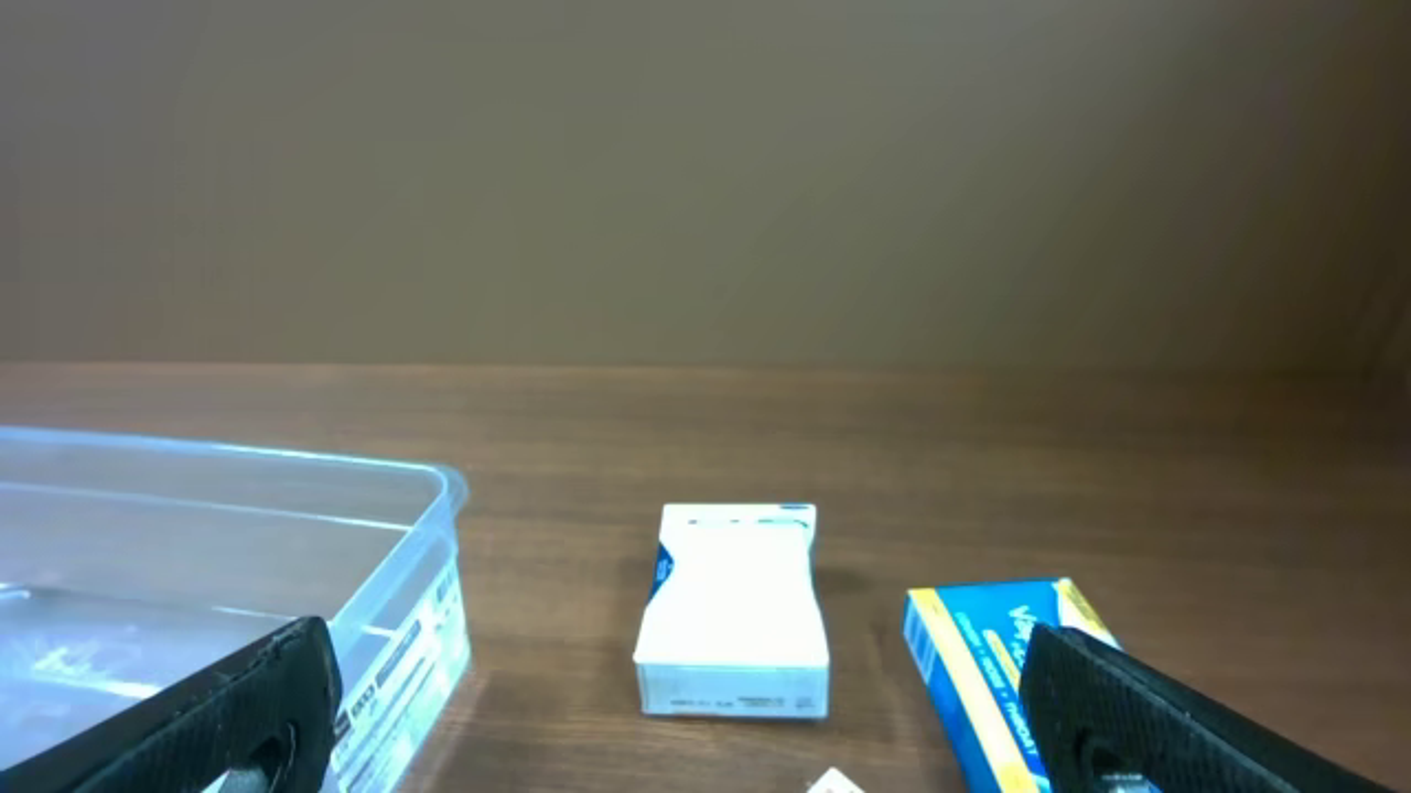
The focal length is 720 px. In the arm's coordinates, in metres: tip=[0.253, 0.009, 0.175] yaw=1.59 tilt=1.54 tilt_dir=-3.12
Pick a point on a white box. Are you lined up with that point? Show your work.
White box: pixel (733, 642)
Going straight down, the gripper lands: below the picture
Offset right in the picture: about 0.011 m
Offset up in the picture: about 0.150 m
Picture right, in the arm's axes = (cos(yaw), sin(yaw)) = (cos(1.59), sin(1.59)) = (-0.019, 1.000)
Picture up, in the arm's axes = (-sin(yaw), cos(yaw)) = (-1.000, -0.019)
Move = offset right * picture right + offset up * picture up = 0.011 * (-0.019, 1.000) + 0.150 * (-1.000, -0.019) = (-0.150, 0.008) m
Goal = tip + move = (0.253, 0.009) + (-0.150, 0.008) = (0.103, 0.017) m
Length of the move = sqrt((-0.150)^2 + 0.008^2) = 0.150 m
Lined up (within 0.02 m)? 0.150 >= 0.02, so no
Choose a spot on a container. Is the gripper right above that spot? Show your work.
Container: pixel (184, 540)
Going straight down, the gripper lands: below the picture
Offset right in the picture: about -0.264 m
Offset up in the picture: about 0.216 m
Picture right, in the arm's axes = (cos(yaw), sin(yaw)) = (cos(1.59), sin(1.59)) = (-0.019, 1.000)
Picture up, in the arm's axes = (-sin(yaw), cos(yaw)) = (-1.000, -0.019)
Move = offset right * picture right + offset up * picture up = -0.264 * (-0.019, 1.000) + 0.216 * (-1.000, -0.019) = (-0.211, -0.268) m
Goal = tip + move = (0.253, 0.009) + (-0.211, -0.268) = (0.042, -0.259) m
Length of the move = sqrt((-0.211)^2 + (-0.268)^2) = 0.341 m
Lined up (within 0.02 m)? 0.341 >= 0.02, so no
